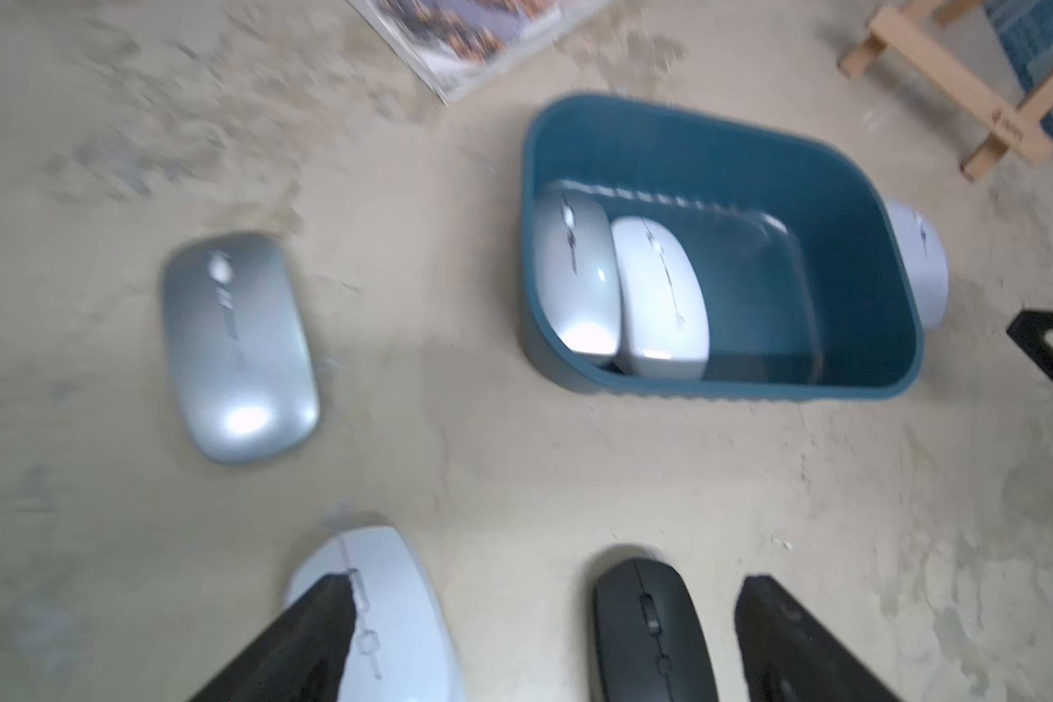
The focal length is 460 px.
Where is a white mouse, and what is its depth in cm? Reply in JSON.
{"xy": [923, 260], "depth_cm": 34.7}
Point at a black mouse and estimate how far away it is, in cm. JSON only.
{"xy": [651, 647], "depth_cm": 21.2}
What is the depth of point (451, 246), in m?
0.27
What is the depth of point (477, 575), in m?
0.22
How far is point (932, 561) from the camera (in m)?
0.30
